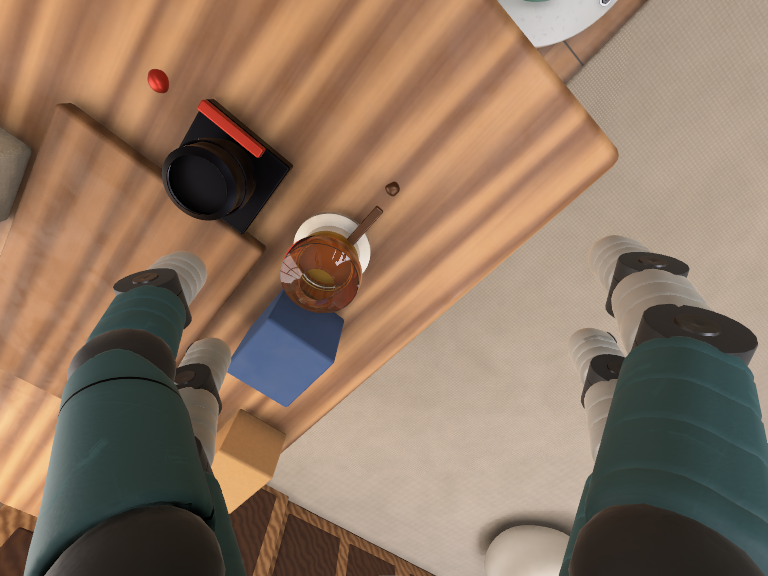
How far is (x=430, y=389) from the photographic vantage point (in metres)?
1.498

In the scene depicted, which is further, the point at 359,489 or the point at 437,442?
the point at 359,489

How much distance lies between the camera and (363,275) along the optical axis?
1.496 ft

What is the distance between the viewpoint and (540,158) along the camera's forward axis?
382mm

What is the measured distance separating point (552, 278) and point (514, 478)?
3.553 ft

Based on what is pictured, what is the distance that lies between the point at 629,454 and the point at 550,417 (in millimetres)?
1727

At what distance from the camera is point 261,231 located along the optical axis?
43.3 centimetres

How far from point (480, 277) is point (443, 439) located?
1.384 metres

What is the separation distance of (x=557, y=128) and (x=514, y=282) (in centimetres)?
93.2

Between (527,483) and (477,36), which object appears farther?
(527,483)

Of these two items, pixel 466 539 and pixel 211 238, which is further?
pixel 466 539

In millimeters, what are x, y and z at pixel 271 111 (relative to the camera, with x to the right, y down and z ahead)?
(-115, -180, 370)

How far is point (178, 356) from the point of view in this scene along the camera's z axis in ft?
1.651

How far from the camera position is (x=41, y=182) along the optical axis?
0.393 m

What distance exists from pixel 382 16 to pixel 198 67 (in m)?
0.184

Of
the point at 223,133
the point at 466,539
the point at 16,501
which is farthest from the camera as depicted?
the point at 466,539

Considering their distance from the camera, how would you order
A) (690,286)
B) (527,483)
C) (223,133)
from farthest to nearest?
(527,483) → (223,133) → (690,286)

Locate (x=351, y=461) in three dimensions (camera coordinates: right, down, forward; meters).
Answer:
(-0.156, 0.831, 1.739)

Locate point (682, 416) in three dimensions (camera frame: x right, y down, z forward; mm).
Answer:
(42, 18, 51)

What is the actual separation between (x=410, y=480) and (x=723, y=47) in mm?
1924

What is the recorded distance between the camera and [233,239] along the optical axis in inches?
16.38

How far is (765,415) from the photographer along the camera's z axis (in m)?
1.492

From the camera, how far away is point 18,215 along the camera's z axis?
0.413 meters
